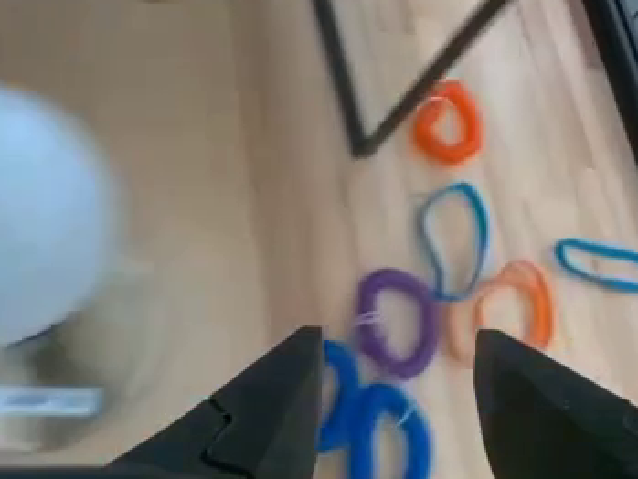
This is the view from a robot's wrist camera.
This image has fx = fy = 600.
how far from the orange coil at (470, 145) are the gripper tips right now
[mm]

261 millimetres

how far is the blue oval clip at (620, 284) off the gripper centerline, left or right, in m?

0.155 metres right

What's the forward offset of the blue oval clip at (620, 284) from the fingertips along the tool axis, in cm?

24.0 centimetres

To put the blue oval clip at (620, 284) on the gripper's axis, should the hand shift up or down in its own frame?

down

